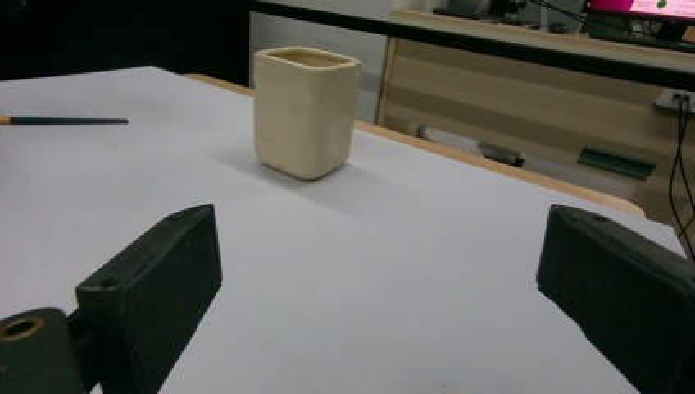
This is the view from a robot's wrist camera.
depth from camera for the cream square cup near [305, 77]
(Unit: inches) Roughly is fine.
11 inches or so.
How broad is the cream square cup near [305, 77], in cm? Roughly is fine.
That'd be about 9 centimeters.
